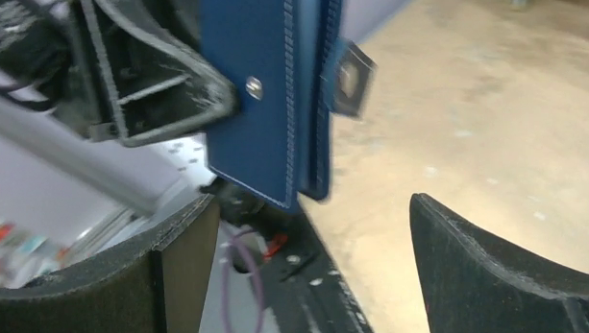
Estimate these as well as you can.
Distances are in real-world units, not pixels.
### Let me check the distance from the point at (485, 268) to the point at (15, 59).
30.6 centimeters

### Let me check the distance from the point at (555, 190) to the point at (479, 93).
18.6 centimeters

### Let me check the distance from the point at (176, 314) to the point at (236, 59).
11.2 centimeters

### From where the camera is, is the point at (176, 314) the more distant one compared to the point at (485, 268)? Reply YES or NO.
YES

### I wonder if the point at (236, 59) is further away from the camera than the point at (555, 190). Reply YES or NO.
NO

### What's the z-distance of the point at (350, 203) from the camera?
61.2 centimeters

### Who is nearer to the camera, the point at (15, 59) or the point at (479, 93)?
the point at (15, 59)

